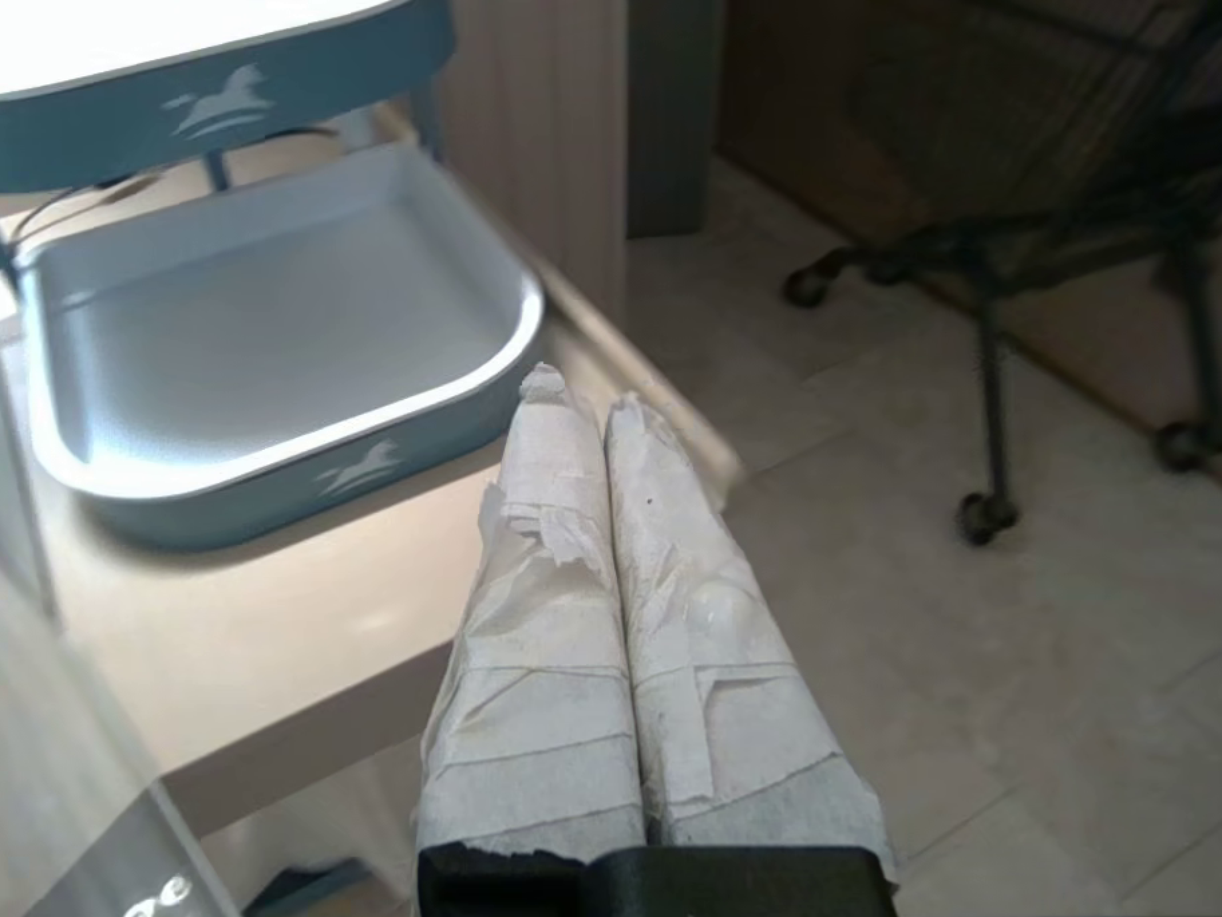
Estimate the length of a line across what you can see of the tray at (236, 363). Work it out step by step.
Actual size ≈ 35.0 cm
Edge pixels: (31, 424), (533, 277)
Size in pixels = √((533 - 31)² + (424 - 277)²) = 523 px
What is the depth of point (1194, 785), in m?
1.307
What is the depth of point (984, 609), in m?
1.553
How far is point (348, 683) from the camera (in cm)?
48.5
